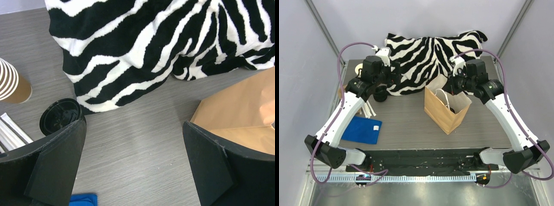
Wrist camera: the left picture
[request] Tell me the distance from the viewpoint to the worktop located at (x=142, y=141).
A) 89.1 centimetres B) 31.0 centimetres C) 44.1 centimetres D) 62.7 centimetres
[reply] C) 44.1 centimetres
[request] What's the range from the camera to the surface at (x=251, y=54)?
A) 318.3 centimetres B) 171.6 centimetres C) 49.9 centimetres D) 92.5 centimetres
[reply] C) 49.9 centimetres
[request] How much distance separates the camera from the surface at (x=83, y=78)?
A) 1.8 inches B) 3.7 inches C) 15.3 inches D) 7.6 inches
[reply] C) 15.3 inches
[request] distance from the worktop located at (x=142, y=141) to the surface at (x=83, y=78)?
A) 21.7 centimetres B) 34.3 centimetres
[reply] A) 21.7 centimetres
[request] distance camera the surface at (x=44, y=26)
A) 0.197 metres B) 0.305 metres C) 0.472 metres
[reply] C) 0.472 metres
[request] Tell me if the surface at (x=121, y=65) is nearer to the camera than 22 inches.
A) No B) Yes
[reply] B) Yes
